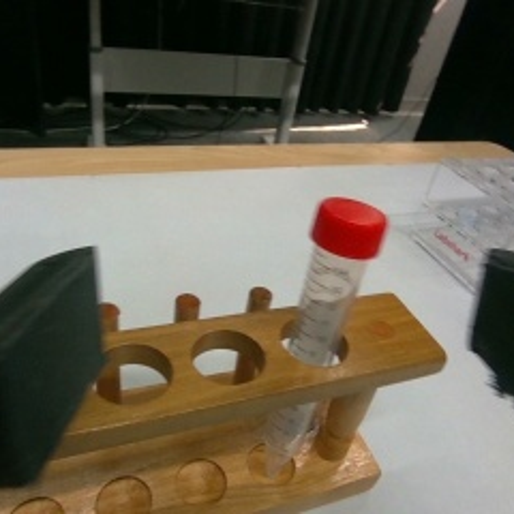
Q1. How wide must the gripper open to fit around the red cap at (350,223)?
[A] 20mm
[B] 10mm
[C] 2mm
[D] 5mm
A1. A

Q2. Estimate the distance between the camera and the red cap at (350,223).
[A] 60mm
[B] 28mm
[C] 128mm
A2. C

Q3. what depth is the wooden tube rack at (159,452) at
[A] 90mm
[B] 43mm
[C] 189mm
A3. C

